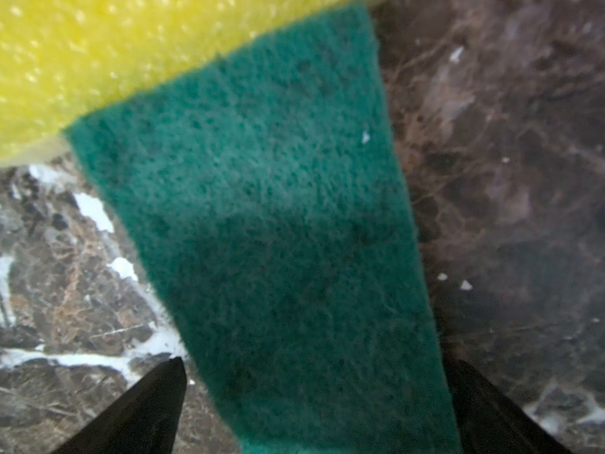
**In which direction and by how much should the end effector translate sideways to align with the soft yellow foam sponge at (74, 55)? Give it in centimetres. A rough figure will do. Digits only. Use signs: + is right.**
-5

**Quick one: depth of the soft yellow foam sponge at (74, 55)? Give it in centimetres. A rough figure will do. Digits only.**
6

